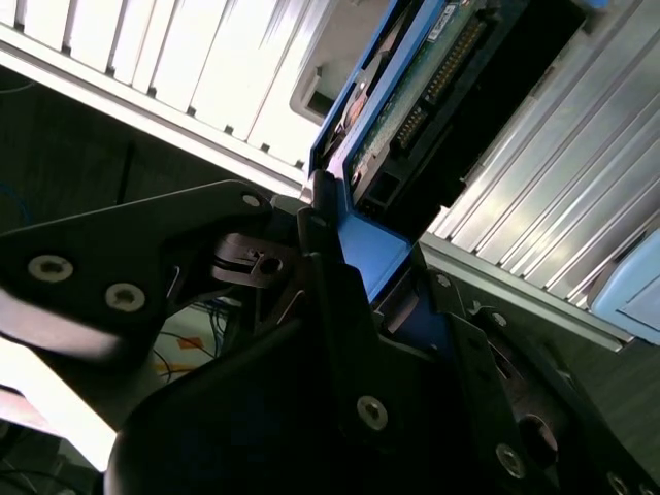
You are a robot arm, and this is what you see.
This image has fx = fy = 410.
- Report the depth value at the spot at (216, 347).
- Somewhere near 1482 mm.
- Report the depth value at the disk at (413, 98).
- Somewhere near 125 mm.
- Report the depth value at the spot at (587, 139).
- Somewhere near 425 mm.
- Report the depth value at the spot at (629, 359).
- Somewhere near 1806 mm.
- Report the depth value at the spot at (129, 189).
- Somewhere near 1331 mm.
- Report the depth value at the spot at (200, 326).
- Somewhere near 1448 mm.
